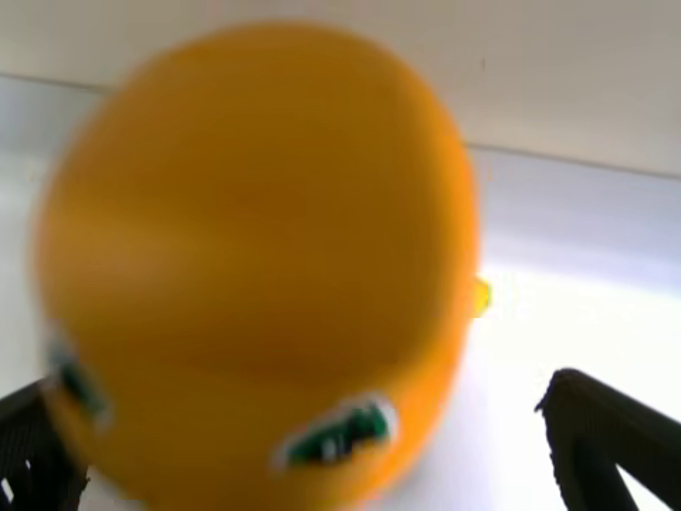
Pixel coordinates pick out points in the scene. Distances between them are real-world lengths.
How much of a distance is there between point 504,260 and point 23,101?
233 mm

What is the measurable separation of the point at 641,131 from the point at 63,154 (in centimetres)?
24.8

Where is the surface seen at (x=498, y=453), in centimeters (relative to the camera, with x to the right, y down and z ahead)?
(5.3, 6.6, 15.9)

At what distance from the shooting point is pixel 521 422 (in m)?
0.164

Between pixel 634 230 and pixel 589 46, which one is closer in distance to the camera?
pixel 589 46

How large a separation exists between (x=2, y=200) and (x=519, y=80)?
219 mm

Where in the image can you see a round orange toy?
(257, 256)

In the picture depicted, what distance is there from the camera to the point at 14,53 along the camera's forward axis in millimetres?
201

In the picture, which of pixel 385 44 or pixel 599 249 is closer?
pixel 385 44

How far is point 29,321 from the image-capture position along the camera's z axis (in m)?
0.162

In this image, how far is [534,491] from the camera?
15.5 cm

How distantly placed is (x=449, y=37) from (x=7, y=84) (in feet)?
0.684

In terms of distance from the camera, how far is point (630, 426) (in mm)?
73

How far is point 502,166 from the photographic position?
21.3cm

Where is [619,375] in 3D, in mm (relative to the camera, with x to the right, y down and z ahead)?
(100, 43, 175)

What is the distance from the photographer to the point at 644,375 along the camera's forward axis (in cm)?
17.6

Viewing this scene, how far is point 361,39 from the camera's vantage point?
7.05 inches

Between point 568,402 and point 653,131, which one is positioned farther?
point 653,131
